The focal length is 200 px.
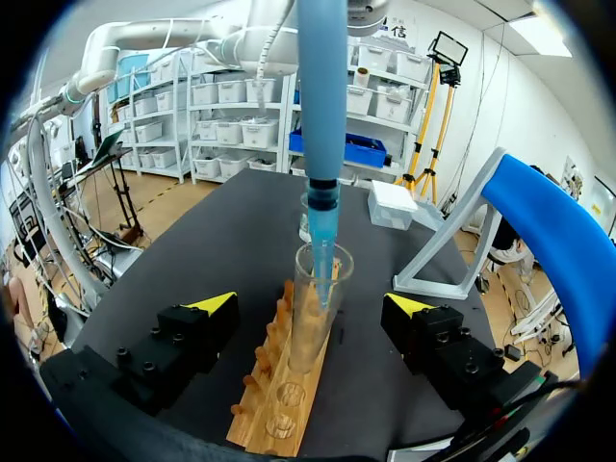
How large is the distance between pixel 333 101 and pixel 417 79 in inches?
71.83

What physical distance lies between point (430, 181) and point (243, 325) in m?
2.395

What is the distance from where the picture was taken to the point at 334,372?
0.649ft

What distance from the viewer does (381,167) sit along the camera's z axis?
1.647 meters

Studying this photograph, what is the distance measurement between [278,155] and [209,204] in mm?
1482

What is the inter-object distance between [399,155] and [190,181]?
8.472ft

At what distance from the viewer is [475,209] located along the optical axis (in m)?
0.209

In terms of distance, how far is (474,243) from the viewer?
185.5cm

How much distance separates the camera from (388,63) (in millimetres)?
1244

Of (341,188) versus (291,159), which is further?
(291,159)

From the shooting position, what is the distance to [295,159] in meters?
2.101

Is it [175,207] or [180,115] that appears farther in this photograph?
[180,115]

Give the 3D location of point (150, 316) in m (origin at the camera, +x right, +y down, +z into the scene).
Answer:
(-0.240, 0.136, 0.207)

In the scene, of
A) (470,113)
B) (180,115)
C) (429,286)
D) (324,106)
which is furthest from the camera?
(180,115)

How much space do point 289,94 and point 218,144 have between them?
3.015ft

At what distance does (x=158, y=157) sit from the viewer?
7.083ft

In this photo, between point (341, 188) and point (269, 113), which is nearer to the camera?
point (341, 188)

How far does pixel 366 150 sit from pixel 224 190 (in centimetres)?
135.7

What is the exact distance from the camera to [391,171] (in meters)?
1.709

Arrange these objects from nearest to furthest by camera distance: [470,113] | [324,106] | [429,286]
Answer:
[324,106] → [429,286] → [470,113]

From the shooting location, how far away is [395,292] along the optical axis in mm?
312

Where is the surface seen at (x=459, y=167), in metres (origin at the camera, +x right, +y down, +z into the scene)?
(1.763, -0.683, 1.893)

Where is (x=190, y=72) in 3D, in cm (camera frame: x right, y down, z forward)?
(-132.6, -165.5, 142.9)
